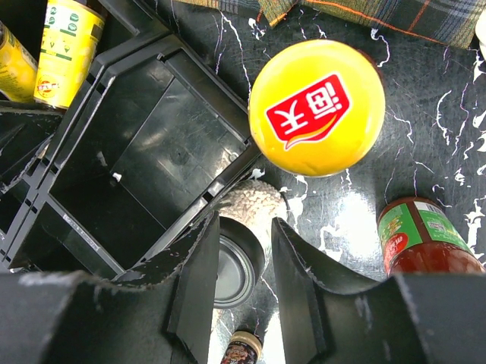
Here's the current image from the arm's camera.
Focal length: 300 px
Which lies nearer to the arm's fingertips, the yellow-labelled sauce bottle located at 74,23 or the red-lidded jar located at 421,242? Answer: the red-lidded jar
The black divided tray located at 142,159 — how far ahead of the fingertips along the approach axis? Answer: 14 cm
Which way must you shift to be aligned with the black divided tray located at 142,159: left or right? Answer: left
